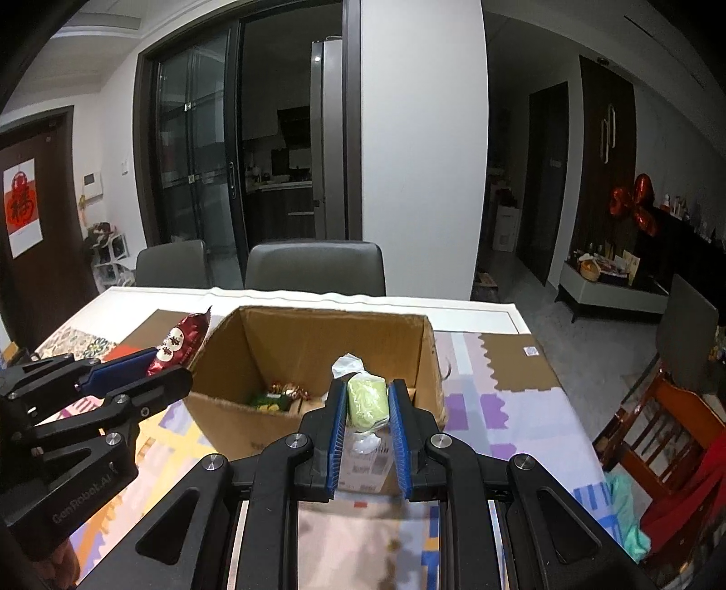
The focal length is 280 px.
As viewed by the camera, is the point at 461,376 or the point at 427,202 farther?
the point at 427,202

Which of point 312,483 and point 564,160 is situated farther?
point 564,160

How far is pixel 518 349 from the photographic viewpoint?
0.487m

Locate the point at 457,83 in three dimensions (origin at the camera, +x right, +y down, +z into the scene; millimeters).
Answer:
(414, -1053, 914)

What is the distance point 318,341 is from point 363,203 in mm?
1109

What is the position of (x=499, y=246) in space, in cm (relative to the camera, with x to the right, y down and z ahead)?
(167.4, -83.5, 320.8)

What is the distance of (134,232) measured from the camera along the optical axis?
1477 mm

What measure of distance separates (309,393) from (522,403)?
1.068ft

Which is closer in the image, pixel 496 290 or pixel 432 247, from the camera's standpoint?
pixel 432 247

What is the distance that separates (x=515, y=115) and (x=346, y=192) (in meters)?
3.085

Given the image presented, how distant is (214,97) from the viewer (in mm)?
1103

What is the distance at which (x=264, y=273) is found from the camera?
2.347 feet

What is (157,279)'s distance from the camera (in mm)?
808

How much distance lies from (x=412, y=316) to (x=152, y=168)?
6.916 feet

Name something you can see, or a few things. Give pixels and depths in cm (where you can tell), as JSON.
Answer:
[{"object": "table", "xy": [499, 313], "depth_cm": 60.3}, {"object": "wooden chair", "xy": [667, 422]}, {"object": "pale green wrapped candy", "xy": [366, 400], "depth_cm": 11.6}, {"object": "open cardboard box", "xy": [235, 418], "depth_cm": 20.2}]

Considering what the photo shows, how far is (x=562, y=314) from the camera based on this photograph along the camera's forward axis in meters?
1.977

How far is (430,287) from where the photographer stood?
4.863ft

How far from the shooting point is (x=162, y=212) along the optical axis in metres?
1.518
